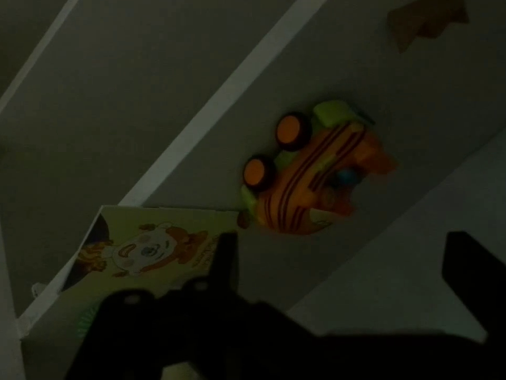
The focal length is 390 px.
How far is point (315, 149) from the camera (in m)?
0.28
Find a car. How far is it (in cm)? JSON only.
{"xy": [300, 182], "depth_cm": 28.1}
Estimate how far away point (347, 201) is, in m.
0.32
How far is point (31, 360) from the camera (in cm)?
34.5
